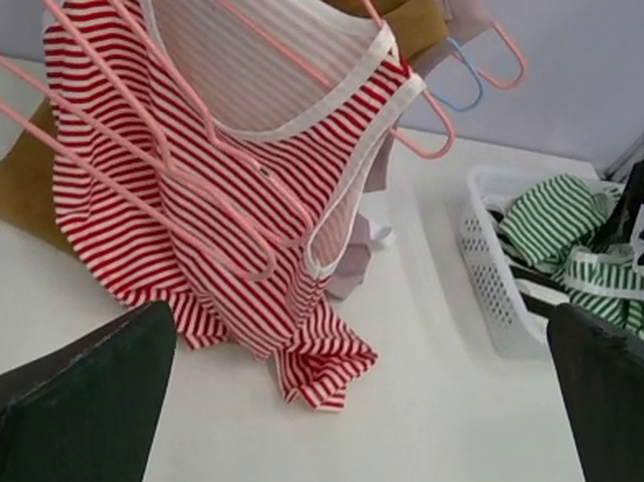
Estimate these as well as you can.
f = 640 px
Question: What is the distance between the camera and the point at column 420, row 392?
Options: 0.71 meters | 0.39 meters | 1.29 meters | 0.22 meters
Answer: 0.71 meters

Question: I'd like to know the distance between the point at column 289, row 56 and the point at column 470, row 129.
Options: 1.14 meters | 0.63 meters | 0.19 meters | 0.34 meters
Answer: 0.63 meters

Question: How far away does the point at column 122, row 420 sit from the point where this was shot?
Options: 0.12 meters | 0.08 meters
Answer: 0.12 meters

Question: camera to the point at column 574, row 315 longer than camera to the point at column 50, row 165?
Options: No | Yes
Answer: No

